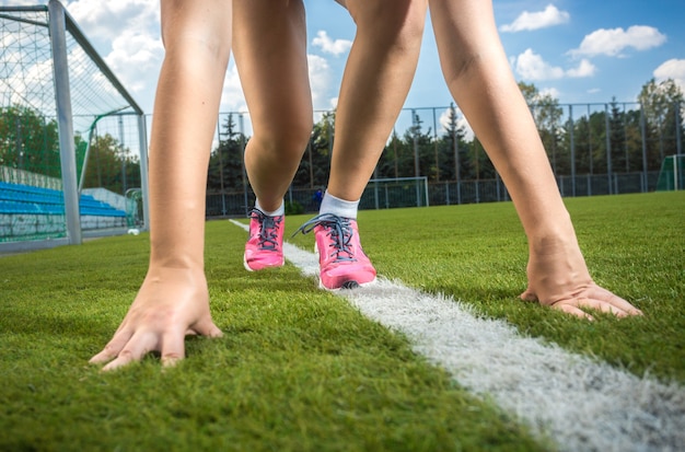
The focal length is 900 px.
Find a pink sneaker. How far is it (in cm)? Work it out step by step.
Position in the image: (339, 253)
Opposite edges: (321, 215), (356, 287)
Span in the image = √((356 - 321)² + (287 - 215)²) = 80 px
Physical span ≈ 12.0 cm
Depth = focal length · physical span / span in the image = 900 · 12.0 / 80 = 135.0 cm
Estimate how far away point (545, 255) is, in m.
1.115
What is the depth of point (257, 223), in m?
1.703
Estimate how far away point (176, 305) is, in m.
1.001
